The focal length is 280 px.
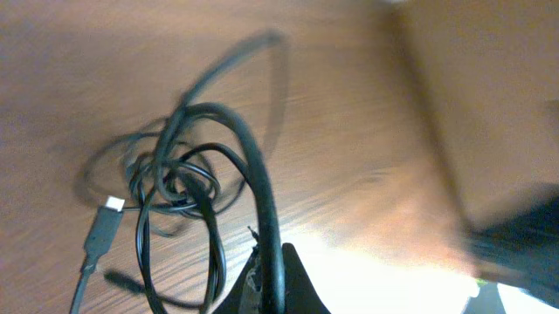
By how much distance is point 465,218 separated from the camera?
0.800m

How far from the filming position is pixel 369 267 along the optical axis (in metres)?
0.468

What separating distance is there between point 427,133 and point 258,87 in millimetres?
551

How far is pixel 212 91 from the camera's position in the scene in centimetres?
34.1

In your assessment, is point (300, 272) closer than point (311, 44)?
Yes

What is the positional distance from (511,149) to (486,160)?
6.3 centimetres

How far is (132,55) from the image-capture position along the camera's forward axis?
0.287 metres

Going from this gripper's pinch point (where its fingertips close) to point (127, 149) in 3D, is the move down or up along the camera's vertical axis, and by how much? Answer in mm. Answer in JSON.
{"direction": "up", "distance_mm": 41}

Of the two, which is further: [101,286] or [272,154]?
[272,154]

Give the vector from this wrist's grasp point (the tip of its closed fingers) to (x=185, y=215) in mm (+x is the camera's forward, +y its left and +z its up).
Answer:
(189, 94, -24)

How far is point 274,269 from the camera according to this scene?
6.8 centimetres

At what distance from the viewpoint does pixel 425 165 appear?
69.7 centimetres

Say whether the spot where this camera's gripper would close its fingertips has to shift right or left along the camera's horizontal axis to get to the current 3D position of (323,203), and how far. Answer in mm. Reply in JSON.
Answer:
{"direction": "right", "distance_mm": 66}

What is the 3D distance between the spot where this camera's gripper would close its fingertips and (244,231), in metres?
0.243

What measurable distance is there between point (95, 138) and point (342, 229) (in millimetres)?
351

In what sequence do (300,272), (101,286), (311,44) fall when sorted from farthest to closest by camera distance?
(311,44) → (101,286) → (300,272)

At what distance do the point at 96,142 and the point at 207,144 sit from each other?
0.105m

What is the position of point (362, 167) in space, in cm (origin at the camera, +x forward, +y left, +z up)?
(51.2, -14.8, -1.7)

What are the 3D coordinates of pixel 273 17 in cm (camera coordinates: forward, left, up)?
(44.2, 1.0, 21.9)

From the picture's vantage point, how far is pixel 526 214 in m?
0.172

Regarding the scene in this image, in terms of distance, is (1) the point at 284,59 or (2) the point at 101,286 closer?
(2) the point at 101,286

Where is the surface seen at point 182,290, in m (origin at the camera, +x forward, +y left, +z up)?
(0.272, 0.094, -0.129)

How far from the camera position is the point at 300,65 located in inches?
18.12

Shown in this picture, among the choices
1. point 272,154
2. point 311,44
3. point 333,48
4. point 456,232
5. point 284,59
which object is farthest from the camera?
point 456,232

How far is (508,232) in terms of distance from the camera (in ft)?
0.532

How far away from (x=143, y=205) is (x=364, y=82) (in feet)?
1.593

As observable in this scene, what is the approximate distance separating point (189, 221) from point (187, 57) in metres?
0.187
